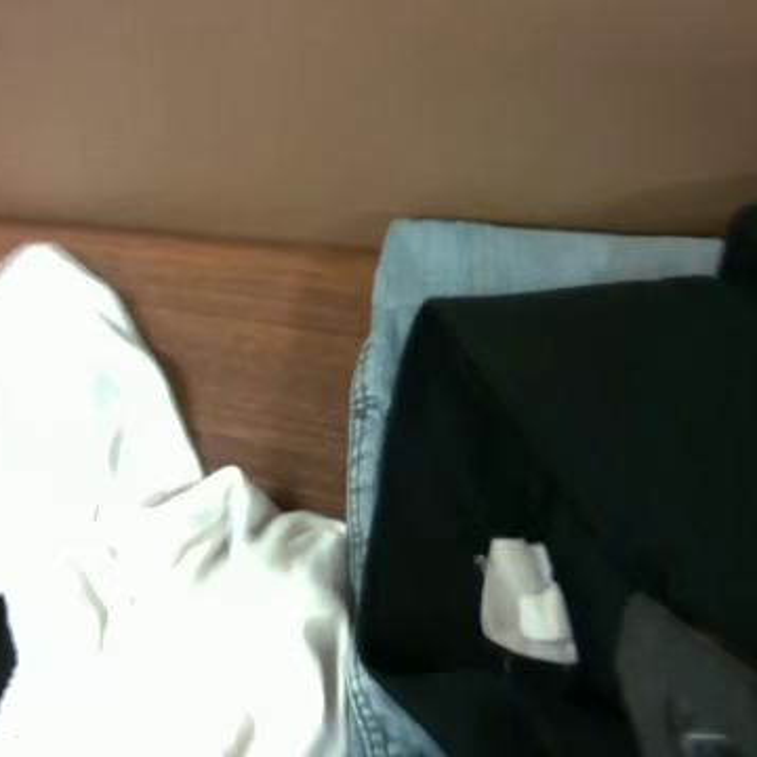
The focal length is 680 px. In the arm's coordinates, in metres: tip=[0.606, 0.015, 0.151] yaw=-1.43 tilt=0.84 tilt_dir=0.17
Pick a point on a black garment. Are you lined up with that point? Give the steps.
Black garment: at (701, 421)
Going straight down, the gripper lands at: (325, 650)
Error right in the image ≈ 0.093 m
Error up in the image ≈ 0.052 m
Image right, in the arm's axes = (cos(yaw), sin(yaw)) = (cos(-1.43), sin(-1.43)) = (0.140, -0.990)
Image up, in the arm's axes = (-sin(yaw), cos(yaw)) = (0.990, 0.140)
Move = error right × image right + error up × image up = 0.093 × (0.140, -0.990) + 0.052 × (0.990, 0.140) = (0.065, -0.085) m
Goal = tip + move = (0.606, 0.015) + (0.065, -0.085) = (0.671, -0.070) m
Length of the move = √(0.065² + (-0.085)²) = 0.107 m
Lined up (within 0.02 m)? 0.107 ≥ 0.02, so no
